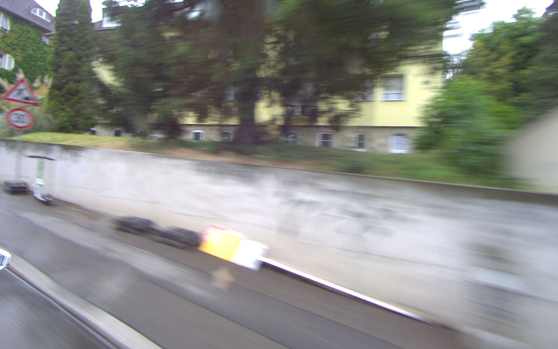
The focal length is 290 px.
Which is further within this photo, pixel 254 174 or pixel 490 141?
pixel 490 141

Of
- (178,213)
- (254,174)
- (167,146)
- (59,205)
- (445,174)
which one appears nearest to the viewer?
(254,174)

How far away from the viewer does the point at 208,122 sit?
650 centimetres

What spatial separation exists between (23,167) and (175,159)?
695 cm

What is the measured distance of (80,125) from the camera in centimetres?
1731

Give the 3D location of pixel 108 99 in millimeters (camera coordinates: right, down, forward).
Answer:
(-4535, -2102, 7573)

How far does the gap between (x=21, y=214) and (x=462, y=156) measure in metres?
9.27

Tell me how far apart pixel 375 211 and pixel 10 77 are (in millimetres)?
34895

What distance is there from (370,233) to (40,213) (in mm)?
6899

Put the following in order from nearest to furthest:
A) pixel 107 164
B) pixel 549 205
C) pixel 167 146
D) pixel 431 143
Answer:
pixel 549 205
pixel 167 146
pixel 107 164
pixel 431 143

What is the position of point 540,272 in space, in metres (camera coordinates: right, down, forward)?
(2.54, 0.85, 2.80)

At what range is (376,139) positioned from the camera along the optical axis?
1545 centimetres

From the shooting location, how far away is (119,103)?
24.5 ft

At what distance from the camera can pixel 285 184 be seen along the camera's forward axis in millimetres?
4390

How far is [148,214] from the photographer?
6.01m

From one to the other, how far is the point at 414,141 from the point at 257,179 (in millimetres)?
10480

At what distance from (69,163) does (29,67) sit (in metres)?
28.0

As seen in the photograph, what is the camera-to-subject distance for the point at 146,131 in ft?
21.8

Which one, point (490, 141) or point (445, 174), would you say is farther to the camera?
point (490, 141)

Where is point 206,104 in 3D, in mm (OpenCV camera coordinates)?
(-1707, -1729, 6622)

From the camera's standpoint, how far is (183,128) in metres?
6.55

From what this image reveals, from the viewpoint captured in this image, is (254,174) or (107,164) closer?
(254,174)

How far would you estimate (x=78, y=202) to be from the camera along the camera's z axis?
7449mm
